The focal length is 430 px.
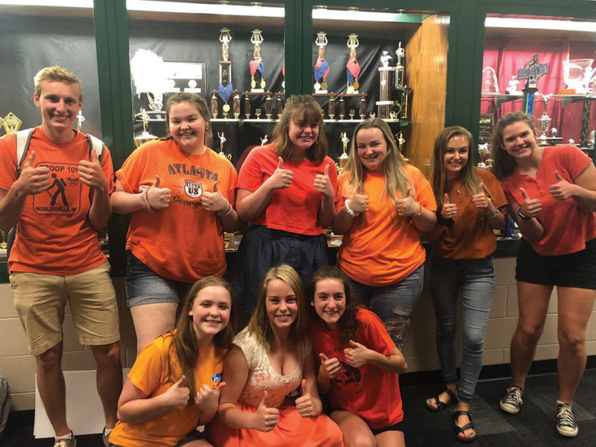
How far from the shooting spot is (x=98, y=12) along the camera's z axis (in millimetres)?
2041

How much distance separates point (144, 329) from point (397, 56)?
2.42 m

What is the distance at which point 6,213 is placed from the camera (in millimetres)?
1688

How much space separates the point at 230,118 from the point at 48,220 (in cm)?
138

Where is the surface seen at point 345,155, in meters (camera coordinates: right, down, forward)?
(0.33, -0.47, 3.00)

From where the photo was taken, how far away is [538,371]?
2791 millimetres

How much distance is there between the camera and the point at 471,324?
2.19 metres

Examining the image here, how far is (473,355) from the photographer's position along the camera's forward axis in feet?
7.17

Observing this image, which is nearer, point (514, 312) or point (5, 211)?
point (5, 211)

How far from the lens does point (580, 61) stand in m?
2.96

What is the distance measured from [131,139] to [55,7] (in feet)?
3.42

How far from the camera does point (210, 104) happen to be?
2889 millimetres

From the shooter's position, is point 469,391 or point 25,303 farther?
point 469,391

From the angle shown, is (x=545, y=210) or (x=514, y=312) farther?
(x=514, y=312)

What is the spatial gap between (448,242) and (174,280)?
1.36 metres

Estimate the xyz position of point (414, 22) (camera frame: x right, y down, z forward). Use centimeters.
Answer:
(72, -124, 266)

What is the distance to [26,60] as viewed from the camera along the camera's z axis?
2.78 meters

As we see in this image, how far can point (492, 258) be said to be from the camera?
227 cm

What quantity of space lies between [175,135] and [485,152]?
6.43 ft

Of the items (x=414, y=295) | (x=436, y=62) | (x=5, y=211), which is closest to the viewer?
(x=5, y=211)

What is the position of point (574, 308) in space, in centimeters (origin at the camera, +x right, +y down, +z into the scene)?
(135, 42, 212)

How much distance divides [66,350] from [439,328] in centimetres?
199

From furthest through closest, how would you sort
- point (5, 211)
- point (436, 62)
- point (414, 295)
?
point (436, 62) > point (414, 295) > point (5, 211)
